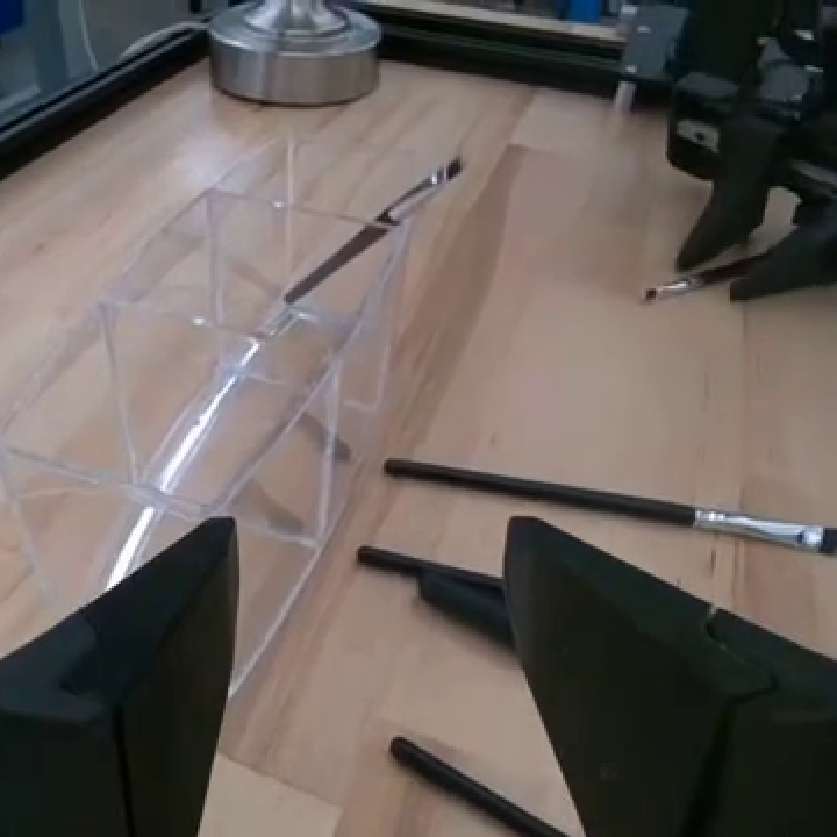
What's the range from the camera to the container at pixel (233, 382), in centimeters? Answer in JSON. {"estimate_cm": 29.0}
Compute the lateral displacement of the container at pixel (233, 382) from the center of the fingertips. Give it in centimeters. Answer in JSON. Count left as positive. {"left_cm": 4.0}
